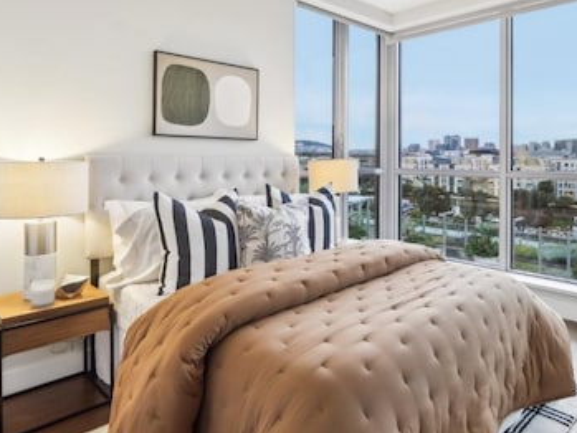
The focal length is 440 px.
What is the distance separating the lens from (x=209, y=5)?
3064mm

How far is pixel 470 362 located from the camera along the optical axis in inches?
59.4

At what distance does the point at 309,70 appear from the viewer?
3817 mm

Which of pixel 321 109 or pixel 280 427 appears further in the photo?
pixel 321 109

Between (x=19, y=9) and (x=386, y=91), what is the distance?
3027 millimetres

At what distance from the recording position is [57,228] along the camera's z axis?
2.63 metres

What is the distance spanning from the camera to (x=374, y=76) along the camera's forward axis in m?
4.35

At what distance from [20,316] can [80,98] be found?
1.19m

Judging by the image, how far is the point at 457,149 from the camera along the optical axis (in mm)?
3941

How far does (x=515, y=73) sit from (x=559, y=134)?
0.67 metres

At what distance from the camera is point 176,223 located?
2.35m

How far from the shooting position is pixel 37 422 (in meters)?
2.40

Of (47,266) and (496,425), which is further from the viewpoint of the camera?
(47,266)

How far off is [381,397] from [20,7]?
2585 mm

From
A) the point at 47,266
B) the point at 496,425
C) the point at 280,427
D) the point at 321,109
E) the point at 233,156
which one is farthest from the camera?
the point at 321,109

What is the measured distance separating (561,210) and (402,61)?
2123 mm

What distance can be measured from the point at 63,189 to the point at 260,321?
4.11 ft

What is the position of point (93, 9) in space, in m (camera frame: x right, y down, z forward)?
(-1.09, -1.20, 2.68)

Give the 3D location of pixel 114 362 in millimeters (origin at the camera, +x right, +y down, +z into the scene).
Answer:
(-840, 722, 2574)

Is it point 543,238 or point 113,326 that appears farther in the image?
point 543,238

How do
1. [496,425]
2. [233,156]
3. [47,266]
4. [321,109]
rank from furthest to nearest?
[321,109] → [233,156] → [47,266] → [496,425]

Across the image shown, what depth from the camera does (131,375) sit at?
1.79 m

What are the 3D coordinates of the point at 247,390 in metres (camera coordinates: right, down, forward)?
(-0.10, 0.49, 1.38)
